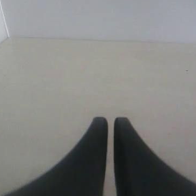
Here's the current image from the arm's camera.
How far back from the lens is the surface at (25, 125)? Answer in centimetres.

43.9 cm

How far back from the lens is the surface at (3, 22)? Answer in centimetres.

73.2 cm

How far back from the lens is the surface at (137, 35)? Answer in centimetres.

67.9 cm

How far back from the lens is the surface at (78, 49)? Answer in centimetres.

67.4 cm

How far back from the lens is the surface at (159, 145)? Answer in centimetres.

38.3 cm

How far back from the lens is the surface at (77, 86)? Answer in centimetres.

52.5 cm

